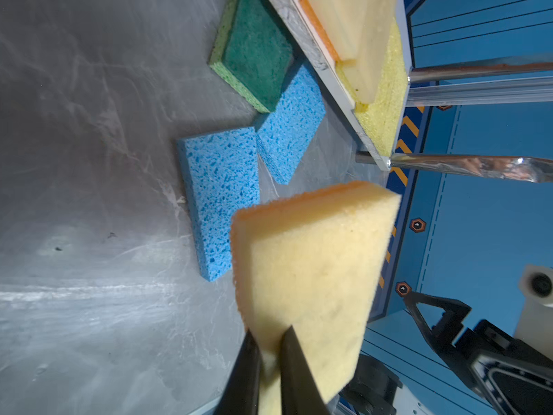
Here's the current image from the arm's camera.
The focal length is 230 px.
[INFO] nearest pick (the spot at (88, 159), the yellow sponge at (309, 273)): The yellow sponge at (309, 273).
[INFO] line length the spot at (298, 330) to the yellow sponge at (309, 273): 2.3 cm.
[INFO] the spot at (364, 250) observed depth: 9.1 cm.
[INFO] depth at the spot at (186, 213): 19.3 cm.
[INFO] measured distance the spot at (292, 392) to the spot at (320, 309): 3.1 cm.
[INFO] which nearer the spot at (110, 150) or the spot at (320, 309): The spot at (320, 309).
